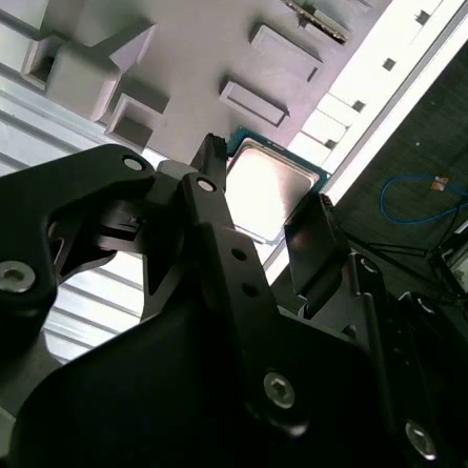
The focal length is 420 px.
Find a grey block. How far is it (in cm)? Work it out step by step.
Pixel: (268, 42)
Opposite edges: (255, 33), (315, 74)
Apparent size = √((315 − 255)² + (74 − 33)²) = 73 px
Physical size ≈ 5.6 cm
Depth = focal length × physical size ÷ apparent size = 420 × 5.6 ÷ 73 = 32.2 cm
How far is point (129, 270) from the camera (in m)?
0.45
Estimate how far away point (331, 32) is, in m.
0.29
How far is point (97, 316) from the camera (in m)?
0.48
